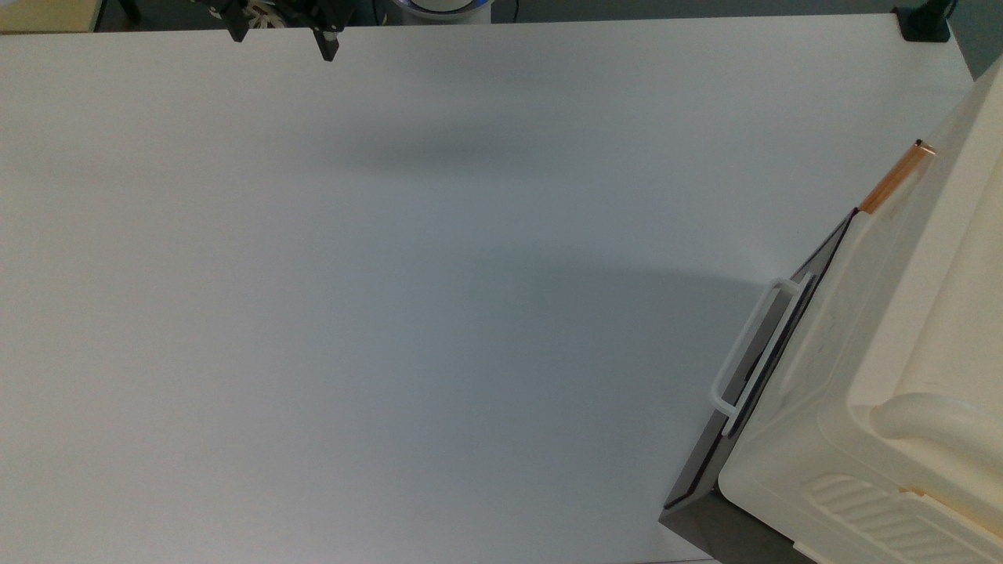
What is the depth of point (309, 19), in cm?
59.8
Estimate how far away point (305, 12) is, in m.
0.592
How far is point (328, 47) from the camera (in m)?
0.632
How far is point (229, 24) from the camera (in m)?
0.641
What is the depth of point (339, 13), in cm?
59.8
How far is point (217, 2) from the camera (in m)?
0.616
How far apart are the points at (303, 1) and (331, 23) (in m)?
0.029
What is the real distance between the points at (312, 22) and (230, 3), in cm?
9.4
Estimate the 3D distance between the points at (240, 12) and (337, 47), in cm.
9.9
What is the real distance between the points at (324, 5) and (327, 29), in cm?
3.6
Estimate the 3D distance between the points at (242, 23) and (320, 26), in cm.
10.5
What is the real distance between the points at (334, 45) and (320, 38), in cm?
1.7
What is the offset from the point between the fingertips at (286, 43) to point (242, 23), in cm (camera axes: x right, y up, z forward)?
-4.1, 1.8, -0.2
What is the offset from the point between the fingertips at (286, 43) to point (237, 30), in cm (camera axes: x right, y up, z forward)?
-4.3, 1.0, -0.6
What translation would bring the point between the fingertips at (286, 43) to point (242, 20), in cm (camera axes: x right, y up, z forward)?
-4.0, 2.0, -0.3
